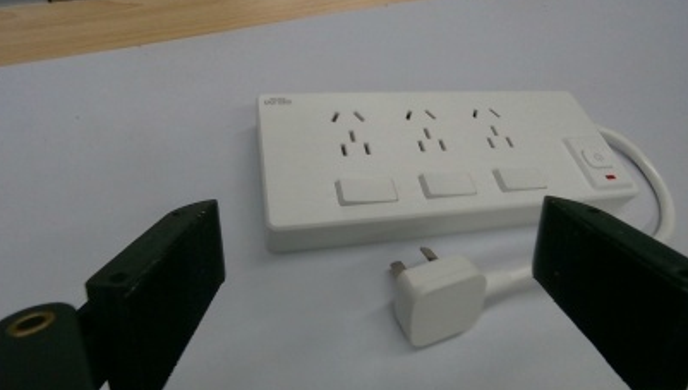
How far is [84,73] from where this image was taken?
22.7 centimetres

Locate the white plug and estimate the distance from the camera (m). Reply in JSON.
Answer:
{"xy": [440, 298], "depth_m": 0.152}

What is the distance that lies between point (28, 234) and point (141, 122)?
3.16 inches

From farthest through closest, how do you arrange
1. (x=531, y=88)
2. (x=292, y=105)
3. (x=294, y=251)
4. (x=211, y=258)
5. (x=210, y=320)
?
(x=531, y=88)
(x=292, y=105)
(x=294, y=251)
(x=210, y=320)
(x=211, y=258)

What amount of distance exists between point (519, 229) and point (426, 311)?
3.77 inches

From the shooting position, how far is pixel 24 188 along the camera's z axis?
7.14 inches

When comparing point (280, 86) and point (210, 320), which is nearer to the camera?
point (210, 320)

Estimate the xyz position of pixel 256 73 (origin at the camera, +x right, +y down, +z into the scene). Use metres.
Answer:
(-0.060, -0.083, 0.252)

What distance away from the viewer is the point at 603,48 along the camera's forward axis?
34.5cm

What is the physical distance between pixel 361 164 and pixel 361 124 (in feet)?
0.09

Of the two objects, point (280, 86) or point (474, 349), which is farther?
point (280, 86)

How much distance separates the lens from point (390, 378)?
162mm

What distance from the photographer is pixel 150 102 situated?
0.734ft

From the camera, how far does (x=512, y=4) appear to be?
362 mm

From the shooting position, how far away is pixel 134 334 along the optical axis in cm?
6.3

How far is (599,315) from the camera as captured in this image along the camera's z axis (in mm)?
80

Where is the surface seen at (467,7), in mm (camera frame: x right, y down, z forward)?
(114, -174, 344)

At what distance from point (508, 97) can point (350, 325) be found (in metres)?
0.18

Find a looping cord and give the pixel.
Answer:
(654,182)
